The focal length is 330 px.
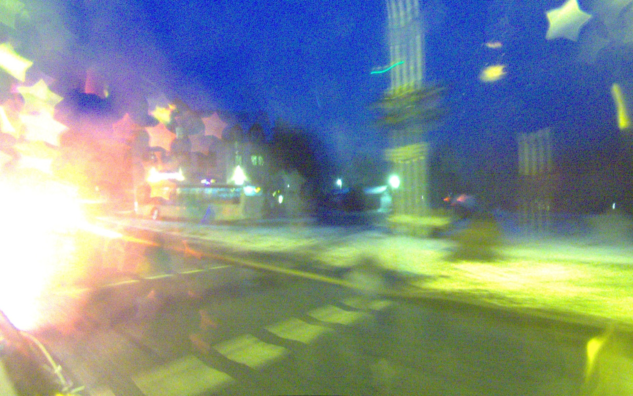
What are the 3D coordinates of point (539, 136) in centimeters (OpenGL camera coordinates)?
(486, 124, -702)

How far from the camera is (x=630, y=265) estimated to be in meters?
7.39

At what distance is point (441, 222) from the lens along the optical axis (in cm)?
1419

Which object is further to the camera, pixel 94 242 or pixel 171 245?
pixel 94 242

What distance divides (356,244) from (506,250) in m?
4.95

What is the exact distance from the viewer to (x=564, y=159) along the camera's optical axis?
81.7 ft

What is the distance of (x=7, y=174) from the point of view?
217 ft

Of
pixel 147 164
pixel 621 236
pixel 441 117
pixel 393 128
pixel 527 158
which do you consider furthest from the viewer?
pixel 147 164

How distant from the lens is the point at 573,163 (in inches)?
976

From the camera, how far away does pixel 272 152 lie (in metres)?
28.9

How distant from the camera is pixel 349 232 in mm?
17549

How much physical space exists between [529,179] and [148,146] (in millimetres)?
46582

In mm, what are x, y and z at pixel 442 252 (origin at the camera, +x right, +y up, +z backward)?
(3780, -1566, -9486)

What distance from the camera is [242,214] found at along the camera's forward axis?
76.8 ft

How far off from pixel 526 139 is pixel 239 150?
146 ft

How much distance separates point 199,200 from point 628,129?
27.4 meters

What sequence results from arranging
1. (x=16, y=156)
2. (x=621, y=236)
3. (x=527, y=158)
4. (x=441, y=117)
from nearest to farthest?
(x=441, y=117), (x=527, y=158), (x=621, y=236), (x=16, y=156)

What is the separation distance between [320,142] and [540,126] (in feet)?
174

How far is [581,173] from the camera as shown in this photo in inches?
972

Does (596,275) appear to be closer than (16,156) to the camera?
Yes

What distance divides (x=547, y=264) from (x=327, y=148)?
5622cm

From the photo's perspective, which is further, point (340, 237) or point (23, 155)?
point (23, 155)

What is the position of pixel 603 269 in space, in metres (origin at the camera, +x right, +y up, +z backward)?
(5.95, -1.44, -6.70)
